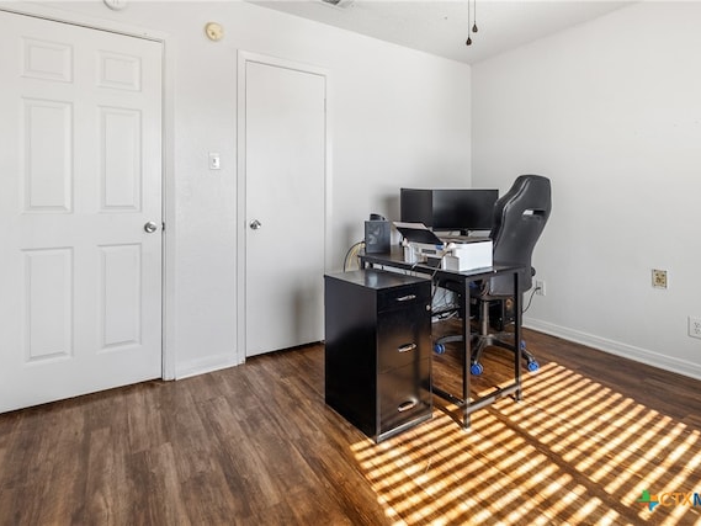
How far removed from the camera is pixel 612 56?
2899mm

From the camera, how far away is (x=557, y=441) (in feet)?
6.14

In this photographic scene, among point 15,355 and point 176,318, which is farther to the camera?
point 176,318

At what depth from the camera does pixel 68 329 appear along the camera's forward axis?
2.27 m

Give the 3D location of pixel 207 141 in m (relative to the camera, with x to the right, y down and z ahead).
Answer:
(-0.89, -0.76, 2.60)

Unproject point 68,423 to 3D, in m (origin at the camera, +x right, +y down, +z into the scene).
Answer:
(-1.37, 0.78, 2.03)

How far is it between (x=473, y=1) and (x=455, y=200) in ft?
4.41

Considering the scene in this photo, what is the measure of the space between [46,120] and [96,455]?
65.4 inches

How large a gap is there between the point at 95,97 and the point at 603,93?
3.25 m

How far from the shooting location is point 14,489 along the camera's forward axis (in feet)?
5.07

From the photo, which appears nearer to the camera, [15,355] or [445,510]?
[445,510]

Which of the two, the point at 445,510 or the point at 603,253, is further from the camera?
the point at 603,253

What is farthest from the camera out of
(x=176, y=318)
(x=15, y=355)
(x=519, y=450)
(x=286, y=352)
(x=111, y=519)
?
(x=286, y=352)

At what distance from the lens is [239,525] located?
1377 mm

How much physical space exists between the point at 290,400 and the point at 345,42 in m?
2.59

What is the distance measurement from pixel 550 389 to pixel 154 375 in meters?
2.33

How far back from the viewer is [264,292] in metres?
2.93

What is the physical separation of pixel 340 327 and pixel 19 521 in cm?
135

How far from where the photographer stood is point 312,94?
9.92 feet

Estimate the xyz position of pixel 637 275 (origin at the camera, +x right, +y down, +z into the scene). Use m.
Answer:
(1.95, 0.08, 2.86)

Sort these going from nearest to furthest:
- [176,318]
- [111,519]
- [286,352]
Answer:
1. [111,519]
2. [176,318]
3. [286,352]

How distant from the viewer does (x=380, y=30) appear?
3.17 meters

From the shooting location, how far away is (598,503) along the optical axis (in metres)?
1.49
